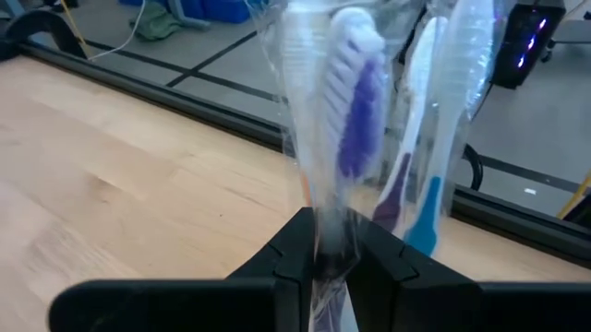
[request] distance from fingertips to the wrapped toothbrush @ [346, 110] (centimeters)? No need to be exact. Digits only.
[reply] 4
